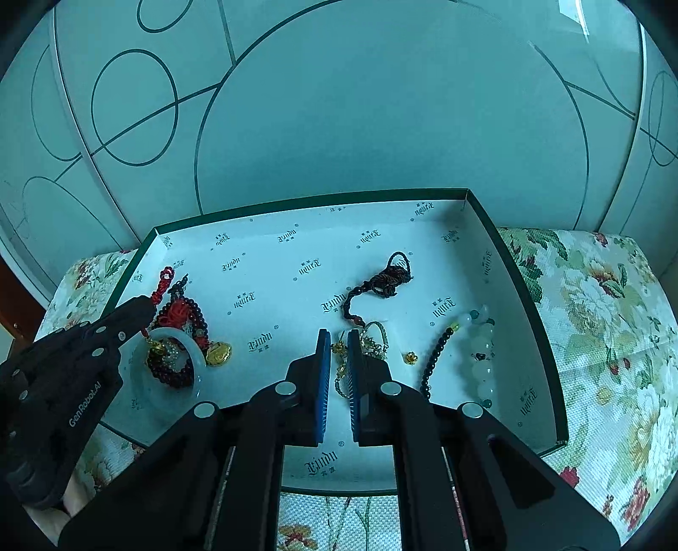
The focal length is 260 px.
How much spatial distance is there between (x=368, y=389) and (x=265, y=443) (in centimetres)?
3.9

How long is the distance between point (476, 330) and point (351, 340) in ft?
0.304

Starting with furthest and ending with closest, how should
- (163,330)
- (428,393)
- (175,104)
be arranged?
(175,104) → (163,330) → (428,393)

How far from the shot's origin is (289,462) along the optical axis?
0.387 feet

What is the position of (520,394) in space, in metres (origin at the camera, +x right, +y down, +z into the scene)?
(0.109, 0.073, 0.117)

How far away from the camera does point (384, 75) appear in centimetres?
16.8

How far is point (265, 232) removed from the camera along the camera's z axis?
246 mm

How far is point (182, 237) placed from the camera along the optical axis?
0.249m

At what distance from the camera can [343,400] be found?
14.0 cm

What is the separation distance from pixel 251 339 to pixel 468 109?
26.4 cm

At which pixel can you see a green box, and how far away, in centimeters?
(514, 275), 14.4 centimeters

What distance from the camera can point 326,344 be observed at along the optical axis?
4.28 inches

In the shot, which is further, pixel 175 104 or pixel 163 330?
pixel 175 104

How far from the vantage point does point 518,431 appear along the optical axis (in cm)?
10.6

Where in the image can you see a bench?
[601, 297]

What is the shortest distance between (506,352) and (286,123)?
25.3 cm

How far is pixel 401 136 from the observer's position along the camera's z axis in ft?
0.688

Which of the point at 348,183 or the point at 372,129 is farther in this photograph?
the point at 348,183

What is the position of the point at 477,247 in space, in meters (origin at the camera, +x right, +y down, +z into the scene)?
(0.113, -0.021, 0.192)
